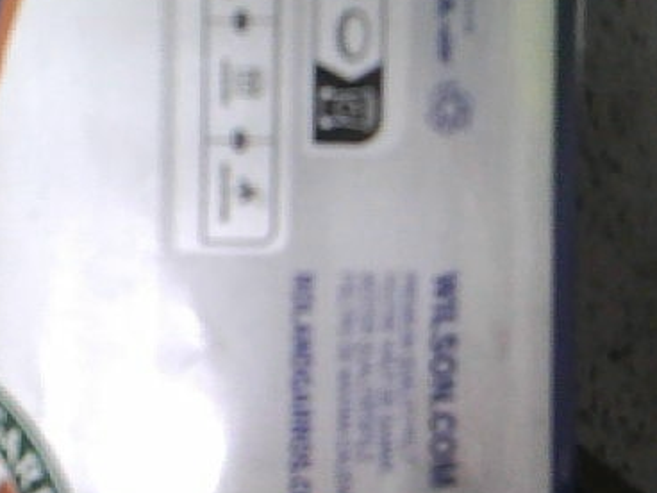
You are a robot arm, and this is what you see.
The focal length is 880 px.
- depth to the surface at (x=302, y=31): 6.8 centimeters.
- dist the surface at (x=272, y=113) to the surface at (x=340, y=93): 0.5 centimeters.
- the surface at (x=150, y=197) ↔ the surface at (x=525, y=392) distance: 3.4 centimeters.
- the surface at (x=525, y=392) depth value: 7.3 centimeters.
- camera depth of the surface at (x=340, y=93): 6.8 centimeters.
